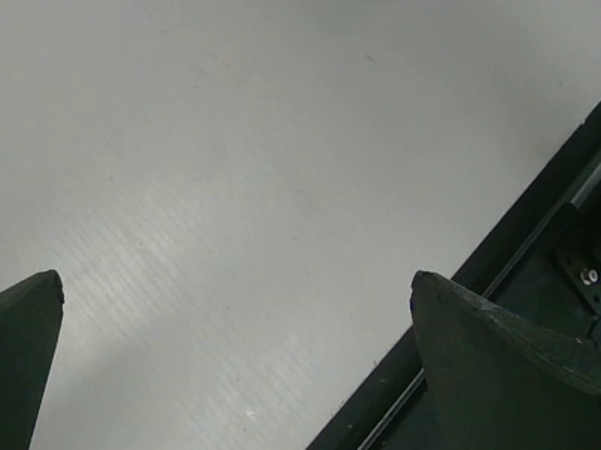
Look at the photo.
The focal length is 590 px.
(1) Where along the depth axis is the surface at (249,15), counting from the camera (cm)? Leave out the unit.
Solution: 41.4
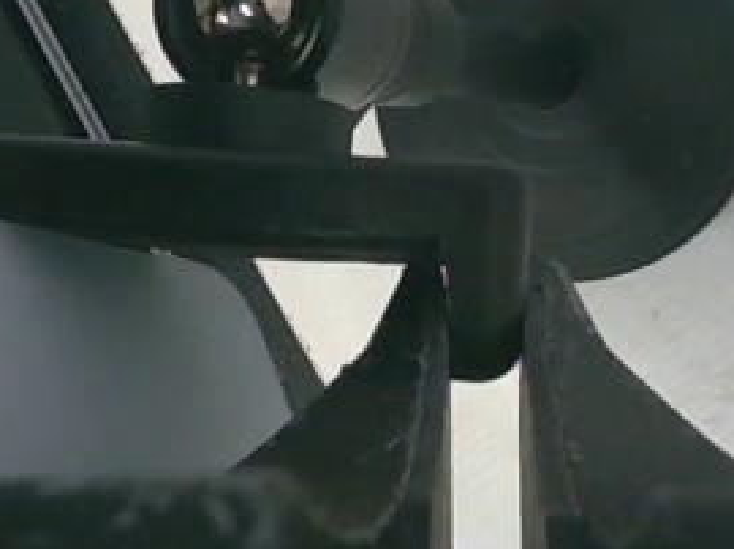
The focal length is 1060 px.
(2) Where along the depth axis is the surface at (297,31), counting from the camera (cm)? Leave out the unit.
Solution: 13.5
